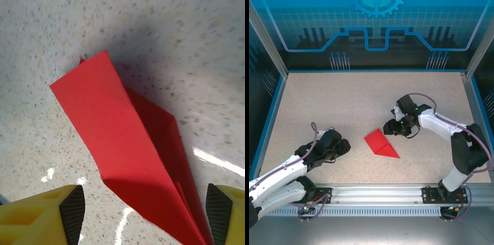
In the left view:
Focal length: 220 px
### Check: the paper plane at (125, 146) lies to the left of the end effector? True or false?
True

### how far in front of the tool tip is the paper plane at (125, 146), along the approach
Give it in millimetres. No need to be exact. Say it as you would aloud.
Sixty-three millimetres

